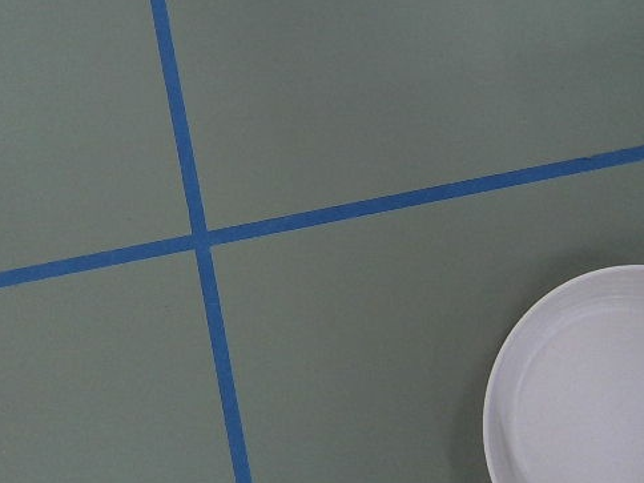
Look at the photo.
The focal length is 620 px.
> the depth at the surface at 312,426?
41.4 cm
> How far from the camera would you say the surface at 244,67 is?
42.8 cm
> Find the depth of the surface at 182,453.
41.3 cm
> Find out if the surface at 99,418 is farther than 30 cm from the camera
(yes/no)
yes
> Please estimate how far the surface at 182,453 lies from the surface at 318,3.
32.0 cm
> Can you tell how far the surface at 318,3 is from the camera?
43.1 cm
> Camera distance of the surface at 345,410?
41.4 cm
